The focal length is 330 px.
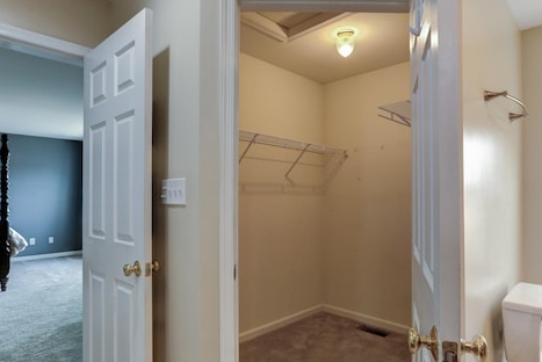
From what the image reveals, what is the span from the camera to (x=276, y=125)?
125 inches

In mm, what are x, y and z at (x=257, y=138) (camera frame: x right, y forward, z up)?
(-120, 2821, 359)

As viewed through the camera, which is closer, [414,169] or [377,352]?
[414,169]

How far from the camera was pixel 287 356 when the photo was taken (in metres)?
2.57

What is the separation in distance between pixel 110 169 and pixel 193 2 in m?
0.89

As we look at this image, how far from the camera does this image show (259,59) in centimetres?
304

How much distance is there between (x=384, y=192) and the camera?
3.18 meters

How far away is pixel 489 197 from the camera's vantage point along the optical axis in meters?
1.68

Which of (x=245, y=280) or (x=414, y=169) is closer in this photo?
(x=414, y=169)

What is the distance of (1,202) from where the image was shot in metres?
4.50

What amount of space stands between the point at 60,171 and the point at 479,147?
7.59m

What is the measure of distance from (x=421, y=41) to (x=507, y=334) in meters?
1.66

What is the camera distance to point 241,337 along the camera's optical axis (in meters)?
2.79

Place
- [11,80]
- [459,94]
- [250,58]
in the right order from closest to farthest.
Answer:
[459,94], [250,58], [11,80]

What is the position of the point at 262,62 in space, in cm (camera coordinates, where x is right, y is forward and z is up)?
(-8, 307, 109)

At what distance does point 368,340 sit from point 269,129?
2061 millimetres

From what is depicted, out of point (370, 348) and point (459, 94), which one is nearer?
point (459, 94)

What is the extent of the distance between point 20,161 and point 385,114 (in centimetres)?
672

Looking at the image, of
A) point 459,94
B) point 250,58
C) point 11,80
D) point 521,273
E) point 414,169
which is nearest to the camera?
point 459,94

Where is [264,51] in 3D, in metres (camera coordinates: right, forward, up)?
(-0.06, 2.87, 1.11)

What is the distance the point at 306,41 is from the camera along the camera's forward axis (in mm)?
2659

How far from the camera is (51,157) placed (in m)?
6.77

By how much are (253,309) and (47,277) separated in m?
4.00
